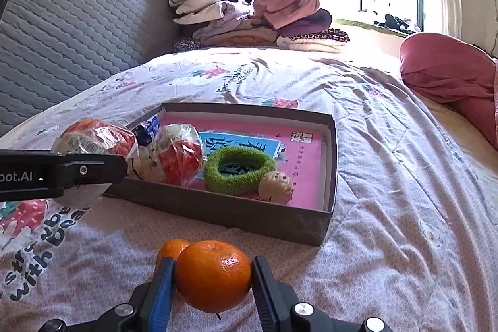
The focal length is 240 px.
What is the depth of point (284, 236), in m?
0.202
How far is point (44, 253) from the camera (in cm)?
21.0
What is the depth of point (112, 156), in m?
0.145
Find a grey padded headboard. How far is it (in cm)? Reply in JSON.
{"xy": [58, 41], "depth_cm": 64.0}
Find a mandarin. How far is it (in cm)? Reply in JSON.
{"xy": [213, 275], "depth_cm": 10.4}
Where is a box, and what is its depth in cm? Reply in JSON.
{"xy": [257, 216], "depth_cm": 20.0}
